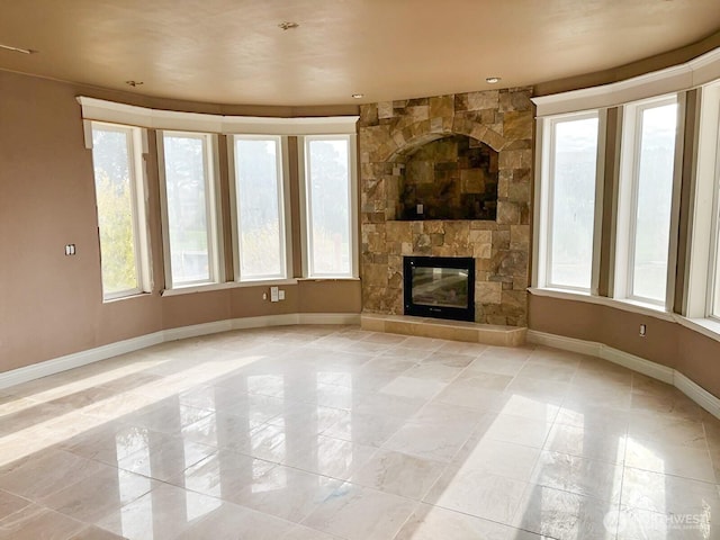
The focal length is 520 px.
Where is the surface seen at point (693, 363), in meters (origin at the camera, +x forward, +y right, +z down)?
(4.16, 2.68, 0.75)

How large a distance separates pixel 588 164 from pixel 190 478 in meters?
4.63

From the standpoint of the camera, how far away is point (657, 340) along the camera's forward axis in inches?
182

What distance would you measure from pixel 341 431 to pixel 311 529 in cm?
112

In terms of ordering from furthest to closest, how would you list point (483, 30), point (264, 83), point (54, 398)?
point (264, 83)
point (54, 398)
point (483, 30)

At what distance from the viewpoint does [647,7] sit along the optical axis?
3.27m

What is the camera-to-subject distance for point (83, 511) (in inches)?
108

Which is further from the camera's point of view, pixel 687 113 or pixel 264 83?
pixel 264 83

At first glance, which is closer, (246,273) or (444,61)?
(444,61)

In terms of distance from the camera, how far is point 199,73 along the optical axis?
4.77m

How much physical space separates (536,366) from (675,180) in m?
2.07

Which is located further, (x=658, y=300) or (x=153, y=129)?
(x=153, y=129)

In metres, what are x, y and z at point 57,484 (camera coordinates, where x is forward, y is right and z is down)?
(3.03, -1.77, 1.25)

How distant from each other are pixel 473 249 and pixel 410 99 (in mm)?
1967

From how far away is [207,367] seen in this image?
17.0 feet

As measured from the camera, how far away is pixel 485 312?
6.15 m

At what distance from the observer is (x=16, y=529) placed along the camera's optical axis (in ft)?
8.56

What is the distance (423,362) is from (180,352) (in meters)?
2.67

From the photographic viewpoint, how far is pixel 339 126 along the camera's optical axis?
260 inches

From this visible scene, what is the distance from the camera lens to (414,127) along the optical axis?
6.30 m

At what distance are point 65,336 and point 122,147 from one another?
6.88ft

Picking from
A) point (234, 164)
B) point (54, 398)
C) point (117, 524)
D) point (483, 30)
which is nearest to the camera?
point (117, 524)

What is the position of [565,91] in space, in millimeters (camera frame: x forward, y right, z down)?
(5297, 2100, -1824)
